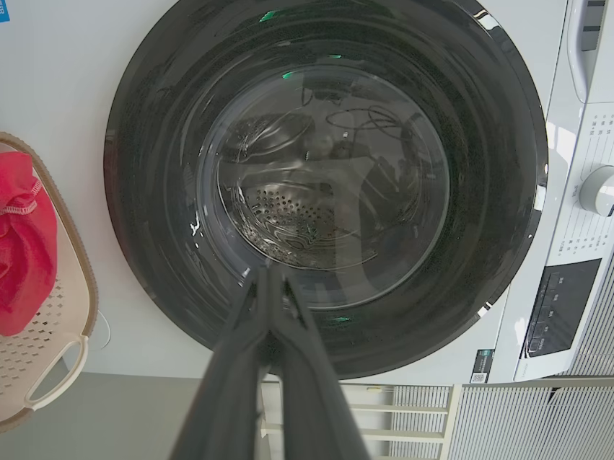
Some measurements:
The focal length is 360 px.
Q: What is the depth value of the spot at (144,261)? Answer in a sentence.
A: The spot at (144,261) sits about 39.2 centimetres away.
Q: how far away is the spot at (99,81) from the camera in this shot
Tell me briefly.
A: Close to 34.7 centimetres.
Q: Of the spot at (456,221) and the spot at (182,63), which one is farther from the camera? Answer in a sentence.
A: My answer is the spot at (456,221).
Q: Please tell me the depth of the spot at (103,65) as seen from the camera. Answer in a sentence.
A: It's about 33.9 centimetres away.
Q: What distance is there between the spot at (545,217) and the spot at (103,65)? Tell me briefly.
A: roughly 49.6 centimetres
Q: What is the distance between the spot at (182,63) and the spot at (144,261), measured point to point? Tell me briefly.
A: ~21.9 centimetres
